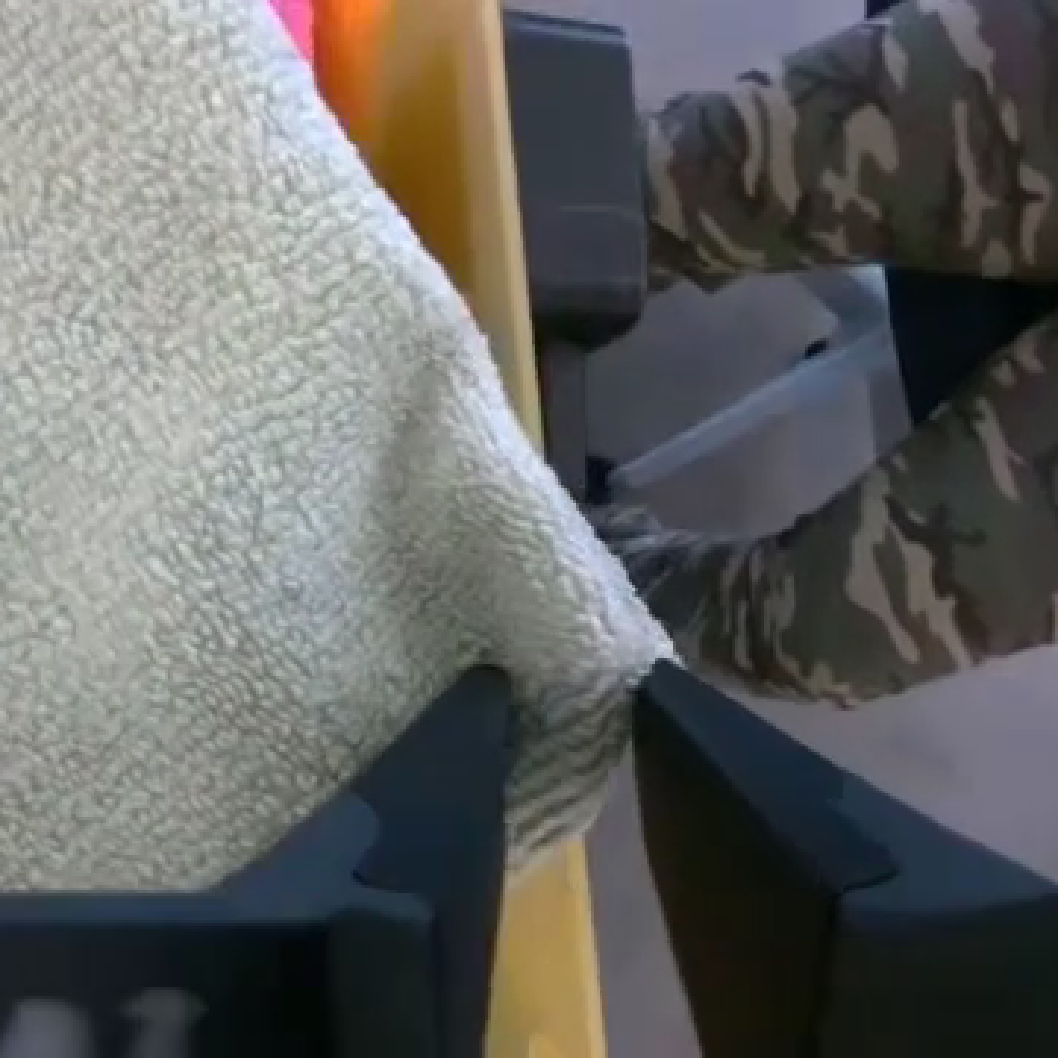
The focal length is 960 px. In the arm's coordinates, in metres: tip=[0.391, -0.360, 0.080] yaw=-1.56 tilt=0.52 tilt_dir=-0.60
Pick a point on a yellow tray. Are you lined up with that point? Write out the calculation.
Yellow tray: at (412, 57)
Spot straight below the gripper: (564, 704)
Gap right in the picture ≈ -0.012 m
Gap up in the picture ≈ 0.089 m
Picture right, in the arm's axes = (cos(yaw), sin(yaw)) = (cos(-1.56), sin(-1.56)) = (0.011, -1.000)
Picture up, in the arm's axes = (-sin(yaw), cos(yaw)) = (1.000, 0.011)
Move = gap right × picture right + gap up × picture up = -0.012 × (0.011, -1.000) + 0.089 × (1.000, 0.011) = (0.089, 0.013) m
Target = tip + move = (0.391, -0.360) + (0.089, 0.013) = (0.480, -0.347) m
Distance to move = √(0.089² + 0.013²) = 0.090 m
Lined up (within 0.02 m)? 0.090 ≥ 0.02, so no
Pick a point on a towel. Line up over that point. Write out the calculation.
Towel: at (45, 501)
Spot straight below the gripper: (564, 704)
Gap right in the picture ≈ -0.057 m
Gap up in the picture ≈ 0.024 m
Picture right, in the arm's axes = (cos(yaw), sin(yaw)) = (cos(-1.56), sin(-1.56)) = (0.011, -1.000)
Picture up, in the arm's axes = (-sin(yaw), cos(yaw)) = (1.000, 0.011)
Move = gap right × picture right + gap up × picture up = -0.057 × (0.011, -1.000) + 0.024 × (1.000, 0.011) = (0.023, 0.057) m
Target = tip + move = (0.391, -0.360) + (0.023, 0.057) = (0.414, -0.303) m
Distance to move = √(0.023² + 0.057²) = 0.061 m
Lined up before the move (within 0.02 m)? 0.061 ≥ 0.02, so no
